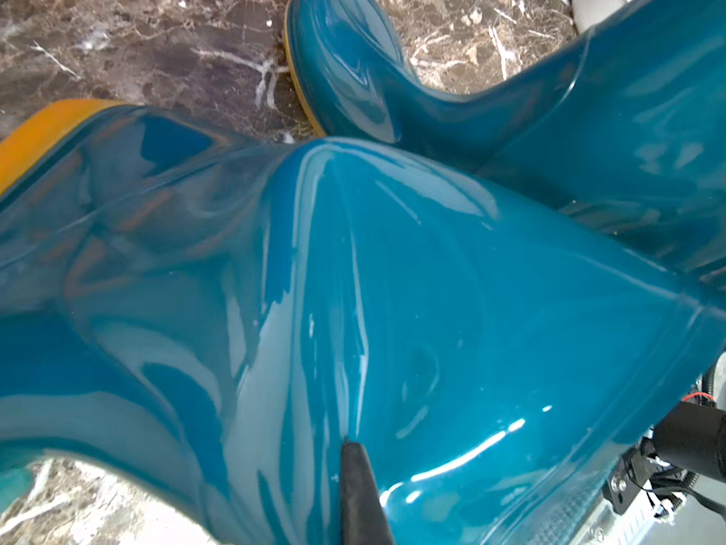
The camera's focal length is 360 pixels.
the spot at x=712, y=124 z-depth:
5.0 inches
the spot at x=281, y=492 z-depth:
2.8 inches
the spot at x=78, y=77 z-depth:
7.2 inches
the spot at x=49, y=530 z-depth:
6.9 inches
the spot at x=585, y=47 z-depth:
5.8 inches
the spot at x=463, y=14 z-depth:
12.9 inches
